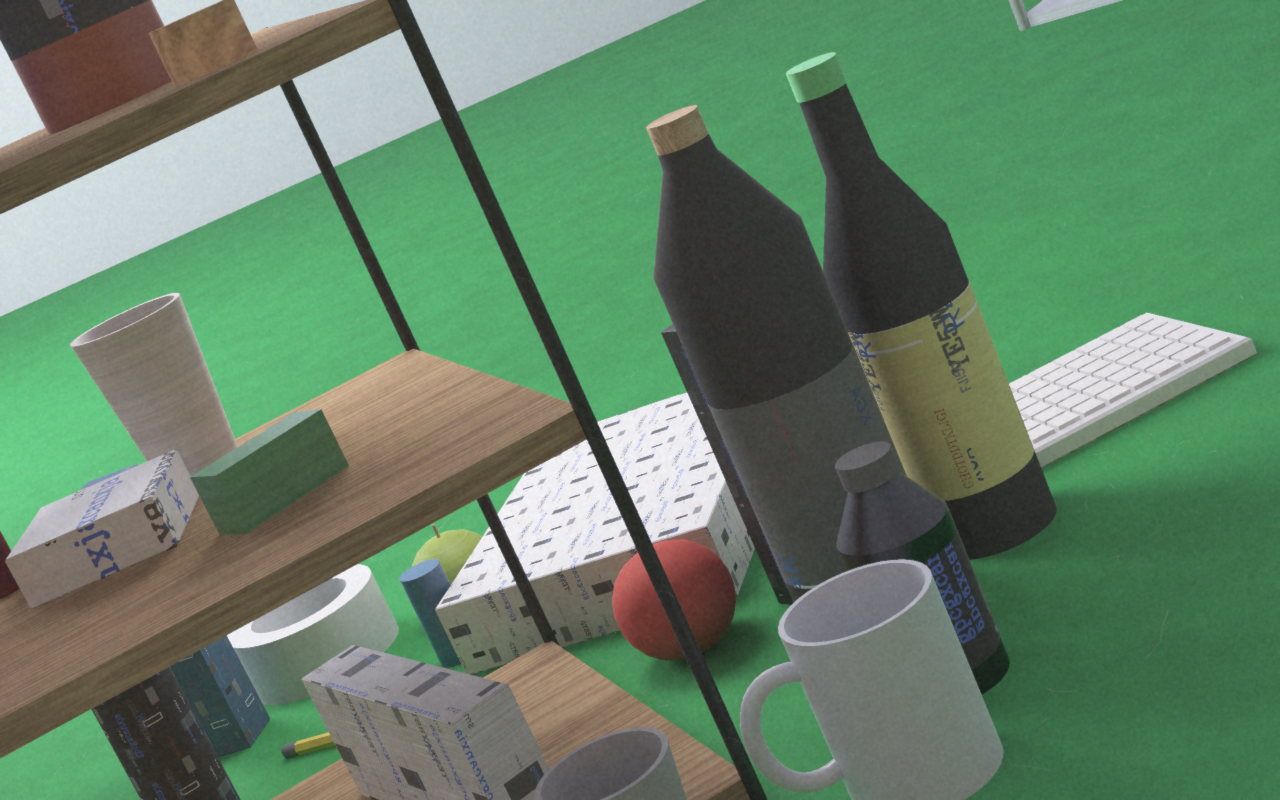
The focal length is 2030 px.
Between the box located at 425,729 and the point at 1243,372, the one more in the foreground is the box located at 425,729.
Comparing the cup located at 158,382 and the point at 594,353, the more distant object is the point at 594,353.
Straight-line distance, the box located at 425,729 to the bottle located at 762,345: 27.0 centimeters.
